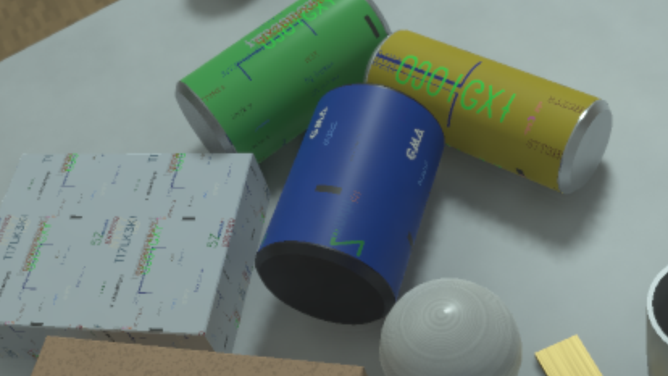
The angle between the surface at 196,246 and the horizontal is 0 degrees.
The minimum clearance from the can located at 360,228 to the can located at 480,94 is 5 mm.
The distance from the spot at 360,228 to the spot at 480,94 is 111 mm.
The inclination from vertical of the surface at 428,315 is 80 degrees.
